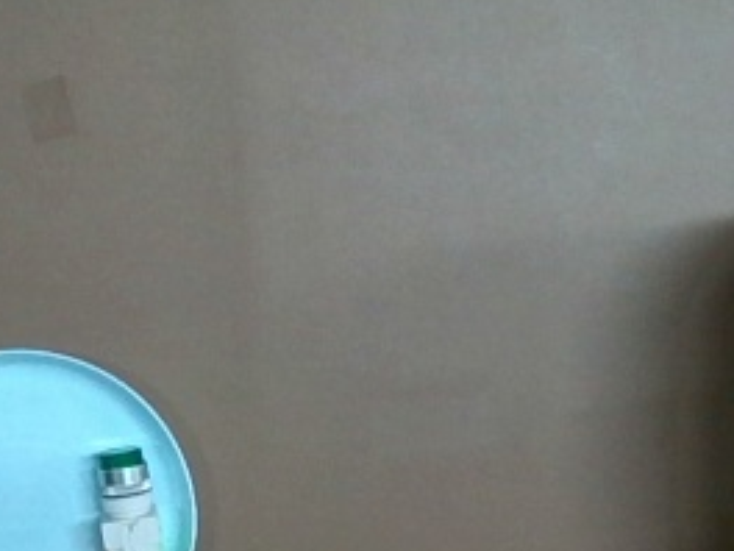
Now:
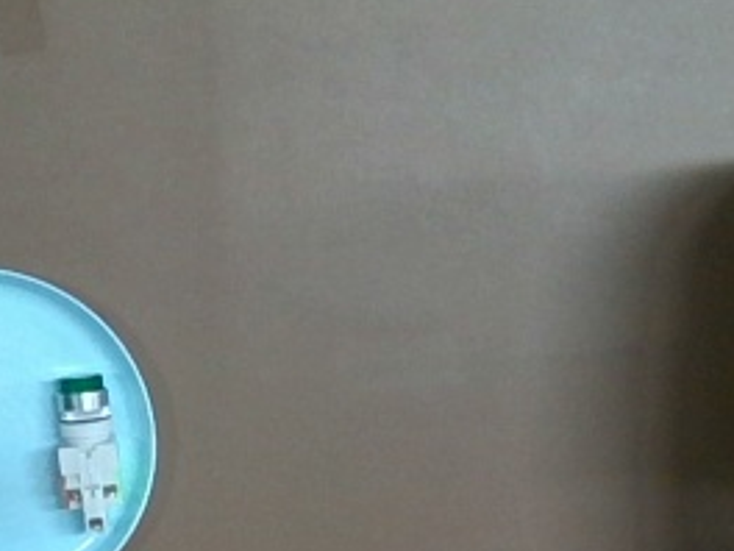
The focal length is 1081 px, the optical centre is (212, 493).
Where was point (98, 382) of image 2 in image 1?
[138, 456]
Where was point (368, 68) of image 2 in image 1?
[392, 138]
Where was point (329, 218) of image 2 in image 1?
[359, 285]
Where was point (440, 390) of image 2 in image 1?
[475, 449]
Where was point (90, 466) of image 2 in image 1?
[132, 539]
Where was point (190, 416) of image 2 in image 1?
[228, 483]
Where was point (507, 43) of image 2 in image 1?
[528, 107]
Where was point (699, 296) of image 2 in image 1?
[730, 346]
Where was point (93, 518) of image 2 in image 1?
out of view
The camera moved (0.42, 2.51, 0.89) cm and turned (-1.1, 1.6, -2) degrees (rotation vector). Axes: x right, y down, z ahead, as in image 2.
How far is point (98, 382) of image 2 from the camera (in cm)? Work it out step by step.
In image 1: (138, 456)
Lens distortion: small
With the camera's turn undone = (138, 456) rotated by (1.1, -1.6, 2) degrees = (109, 432)
Parallax in y = 432 - 382 = 50 px
Pixels from centre = 432 - 493 = -61 px
Depth = (focal length × move down - pixels from centre × move ahead) / parallax = (1081 × 2.51 - (-61) × 0.89) / 50 = (2713.31 - (-54.29)) / 50 = 2767.6 / 50 = 55.4 cm
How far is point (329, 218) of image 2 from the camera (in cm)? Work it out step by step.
In image 1: (359, 285)
Lens distortion: small
With the camera's turn undone = (359, 285) rotated by (1.1, -1.6, 2) degrees = (336, 269)
Parallax in y = 269 - 218 = 51 px
Pixels from centre = 269 - 493 = -224 px
Depth = (focal length × move down - pixels from centre × move ahead) / parallax = (1081 × 2.51 - (-224) × 0.89) / 51 = (2713.31 - (-199.36)) / 51 = 2912.67 / 51 = 57.1 cm
